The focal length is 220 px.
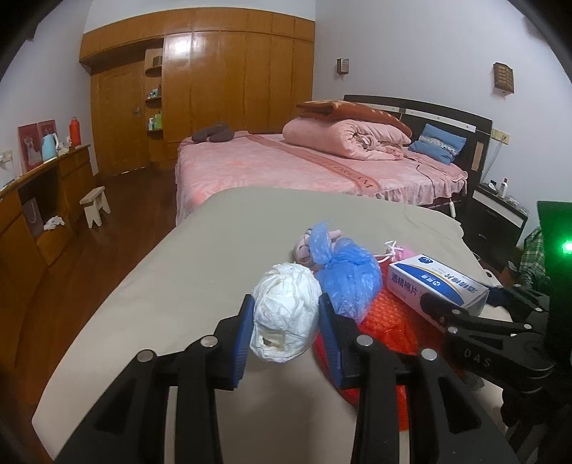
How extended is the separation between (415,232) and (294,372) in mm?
333

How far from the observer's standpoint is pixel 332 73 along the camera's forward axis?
7.891 feet

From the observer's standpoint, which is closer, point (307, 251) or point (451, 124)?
point (307, 251)

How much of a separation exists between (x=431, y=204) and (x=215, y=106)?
284.1 cm

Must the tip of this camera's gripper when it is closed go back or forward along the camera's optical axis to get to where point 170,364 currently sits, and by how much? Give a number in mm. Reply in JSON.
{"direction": "back", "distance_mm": 67}

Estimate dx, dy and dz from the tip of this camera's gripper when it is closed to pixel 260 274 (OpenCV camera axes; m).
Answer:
(-0.030, 0.003, 0.128)

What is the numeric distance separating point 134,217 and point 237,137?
1.128 metres

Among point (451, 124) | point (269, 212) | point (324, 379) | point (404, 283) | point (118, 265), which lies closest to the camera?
point (324, 379)

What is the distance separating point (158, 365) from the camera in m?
0.062

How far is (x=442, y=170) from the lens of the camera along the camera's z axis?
3.941 feet

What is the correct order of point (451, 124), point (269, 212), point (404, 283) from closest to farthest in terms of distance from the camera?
point (404, 283)
point (269, 212)
point (451, 124)

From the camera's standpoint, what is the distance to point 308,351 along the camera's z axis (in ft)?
0.578

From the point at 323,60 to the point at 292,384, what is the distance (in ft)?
12.284

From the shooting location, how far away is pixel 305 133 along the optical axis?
1236 millimetres

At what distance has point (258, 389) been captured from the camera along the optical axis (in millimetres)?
144

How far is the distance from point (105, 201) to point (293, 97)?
293.5 cm

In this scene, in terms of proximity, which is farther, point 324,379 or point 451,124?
point 451,124

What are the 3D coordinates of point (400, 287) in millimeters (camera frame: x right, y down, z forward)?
(115, 45, 195)

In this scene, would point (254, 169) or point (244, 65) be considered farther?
point (244, 65)

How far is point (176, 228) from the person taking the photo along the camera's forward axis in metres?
0.335

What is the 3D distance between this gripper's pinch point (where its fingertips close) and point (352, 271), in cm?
8.2

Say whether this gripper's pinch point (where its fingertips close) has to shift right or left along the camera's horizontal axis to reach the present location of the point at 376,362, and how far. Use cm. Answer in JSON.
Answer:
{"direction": "right", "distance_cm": 3.1}

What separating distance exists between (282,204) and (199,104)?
2.908m

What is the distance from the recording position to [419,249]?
0.315 meters

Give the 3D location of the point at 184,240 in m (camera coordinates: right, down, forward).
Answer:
(-0.153, -0.004, 0.307)

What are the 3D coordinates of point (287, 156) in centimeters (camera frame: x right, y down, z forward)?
(0.7, -44.1, 105.2)

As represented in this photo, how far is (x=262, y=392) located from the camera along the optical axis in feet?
0.467
